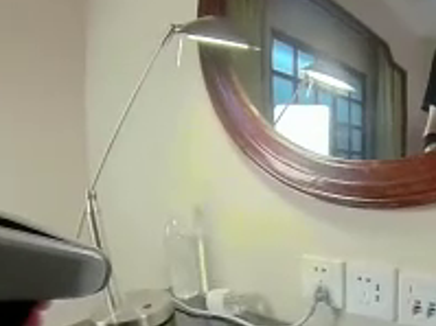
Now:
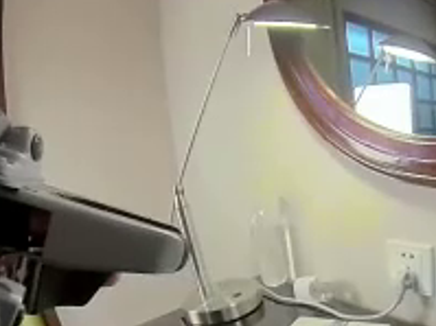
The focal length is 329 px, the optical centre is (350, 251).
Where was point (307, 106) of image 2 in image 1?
[230, 121]
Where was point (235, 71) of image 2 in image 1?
[162, 80]
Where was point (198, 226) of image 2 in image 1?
[108, 233]
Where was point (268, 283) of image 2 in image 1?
[180, 295]
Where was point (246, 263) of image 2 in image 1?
[157, 274]
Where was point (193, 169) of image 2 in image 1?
[107, 174]
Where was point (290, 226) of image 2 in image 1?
[204, 238]
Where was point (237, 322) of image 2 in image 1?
out of view
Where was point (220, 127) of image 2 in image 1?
[138, 133]
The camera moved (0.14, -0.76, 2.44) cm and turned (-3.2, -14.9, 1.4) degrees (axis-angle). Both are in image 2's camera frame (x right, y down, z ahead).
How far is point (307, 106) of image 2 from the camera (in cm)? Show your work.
Match in image 1: (230, 121)
Lens distortion: too large to triangulate
Depth ≈ 59.1 cm
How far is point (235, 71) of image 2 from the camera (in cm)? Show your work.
Match in image 1: (162, 80)
Lens distortion: too large to triangulate
Depth ≈ 77.6 cm
